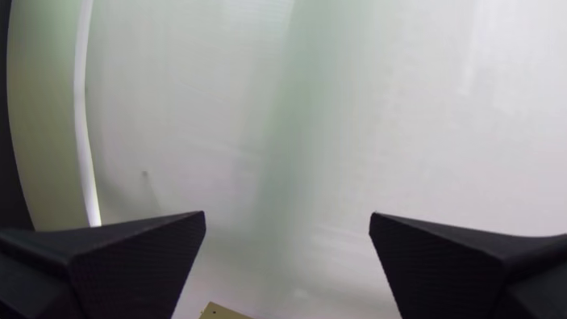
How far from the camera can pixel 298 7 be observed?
375 millimetres

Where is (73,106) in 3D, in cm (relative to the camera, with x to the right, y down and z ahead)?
(-51.7, -12.5, 53.3)

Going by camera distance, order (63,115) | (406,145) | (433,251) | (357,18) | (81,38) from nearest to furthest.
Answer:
1. (433,251)
2. (357,18)
3. (406,145)
4. (81,38)
5. (63,115)

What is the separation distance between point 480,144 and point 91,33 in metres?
0.808

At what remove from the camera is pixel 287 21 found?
1.267 feet

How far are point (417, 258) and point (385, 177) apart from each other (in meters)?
0.387

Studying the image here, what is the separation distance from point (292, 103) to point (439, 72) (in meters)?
0.237

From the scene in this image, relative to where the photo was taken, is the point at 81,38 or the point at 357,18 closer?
the point at 357,18

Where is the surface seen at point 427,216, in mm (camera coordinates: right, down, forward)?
(255, 103, 442)

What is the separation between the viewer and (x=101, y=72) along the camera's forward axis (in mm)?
496

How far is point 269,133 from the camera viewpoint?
45.7 cm

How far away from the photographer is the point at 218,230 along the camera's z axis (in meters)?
0.554

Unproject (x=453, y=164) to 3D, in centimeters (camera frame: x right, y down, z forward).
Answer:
(28.2, 1.0, 40.1)

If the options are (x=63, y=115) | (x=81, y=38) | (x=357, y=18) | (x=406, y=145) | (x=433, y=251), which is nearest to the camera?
(x=433, y=251)

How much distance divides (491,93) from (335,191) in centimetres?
31.5

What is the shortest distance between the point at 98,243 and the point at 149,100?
50.8cm

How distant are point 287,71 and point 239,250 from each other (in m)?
0.372

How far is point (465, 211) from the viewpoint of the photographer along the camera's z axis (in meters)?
0.421

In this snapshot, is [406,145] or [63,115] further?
[63,115]

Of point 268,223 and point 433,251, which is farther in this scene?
point 268,223

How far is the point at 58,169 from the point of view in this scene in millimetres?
634

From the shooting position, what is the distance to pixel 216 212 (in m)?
0.539

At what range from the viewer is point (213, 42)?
423mm
